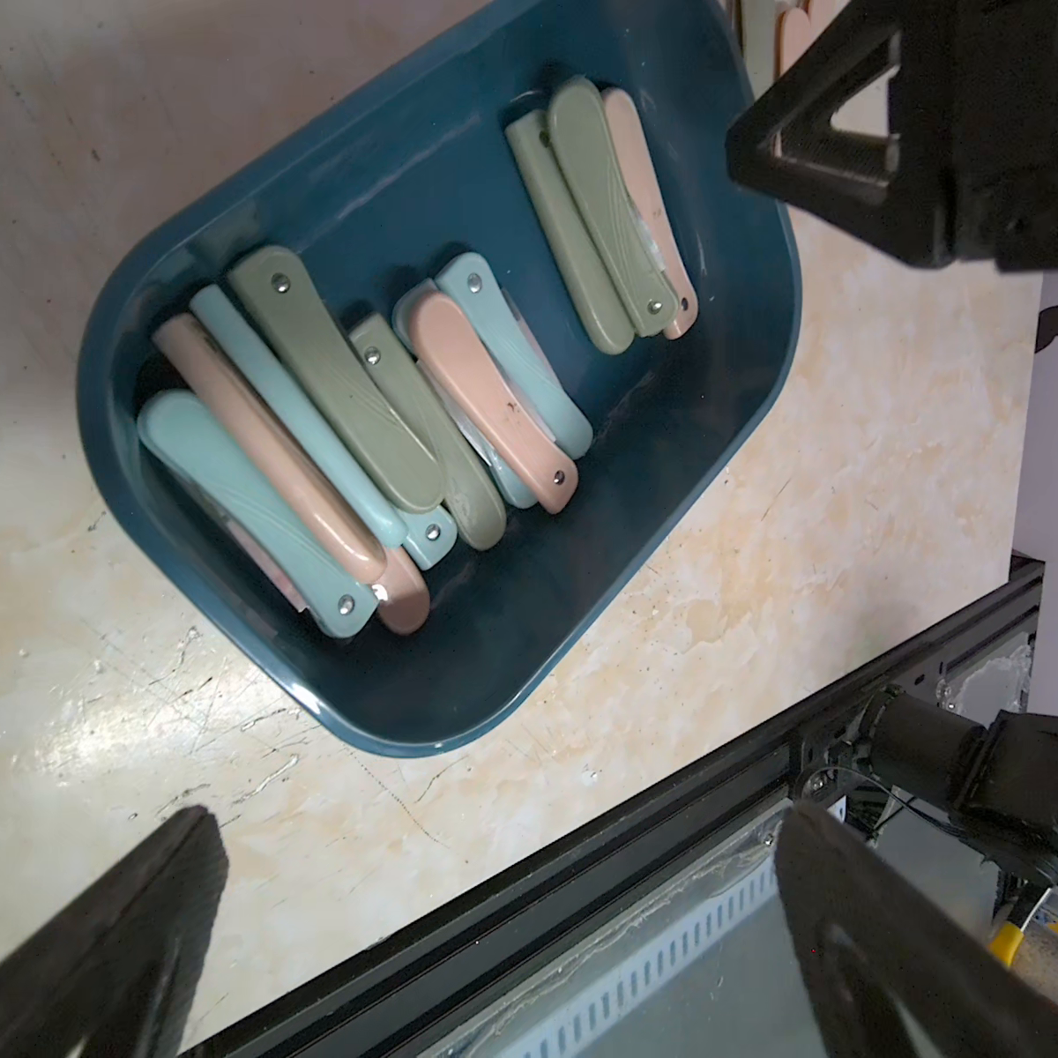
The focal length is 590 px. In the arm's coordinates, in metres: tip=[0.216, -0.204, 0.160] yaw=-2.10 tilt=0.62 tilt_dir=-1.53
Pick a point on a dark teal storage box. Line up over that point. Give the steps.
Dark teal storage box: pixel (389, 189)
Where the gripper would land: (303, 625)
Gap right in the picture ~ 0.043 m
Gap up in the picture ~ 0.141 m
Picture right, in the arm's axes = (cos(yaw), sin(yaw)) = (cos(-2.10), sin(-2.10)) = (-0.505, -0.863)
Picture up, in the arm's axes = (-sin(yaw), cos(yaw)) = (0.863, -0.505)
Move = gap right * picture right + gap up * picture up = 0.043 * (-0.505, -0.863) + 0.141 * (0.863, -0.505) = (0.100, -0.108) m
Goal = tip + move = (0.216, -0.204) + (0.100, -0.108) = (0.316, -0.312) m
Length of the move = sqrt(0.100**2 + (-0.108)**2) = 0.147 m
Already lined up (within 0.02 m)? 0.147 >= 0.02, so no
